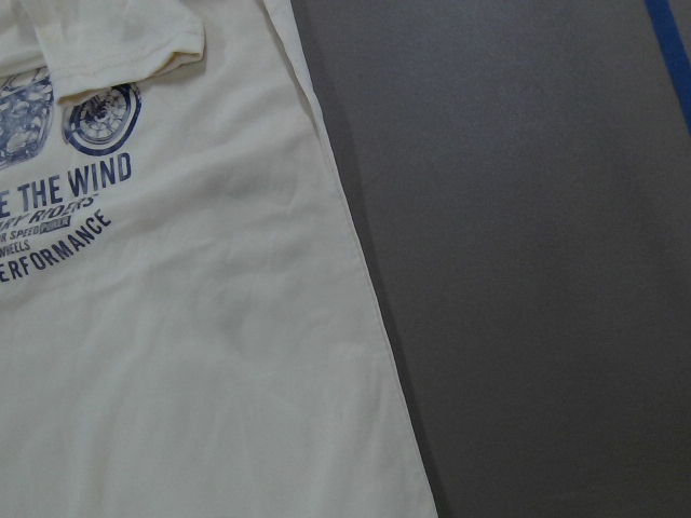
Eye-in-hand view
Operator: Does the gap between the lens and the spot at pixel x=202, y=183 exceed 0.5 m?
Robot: Nope.
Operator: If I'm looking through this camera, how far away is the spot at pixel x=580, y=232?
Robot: 0.226 m.
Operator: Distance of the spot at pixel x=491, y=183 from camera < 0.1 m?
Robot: Nope.
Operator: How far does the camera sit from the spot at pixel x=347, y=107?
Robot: 0.262 m.
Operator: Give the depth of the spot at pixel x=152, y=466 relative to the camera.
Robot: 0.244 m.
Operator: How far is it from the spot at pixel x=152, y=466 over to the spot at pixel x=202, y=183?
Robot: 0.145 m.
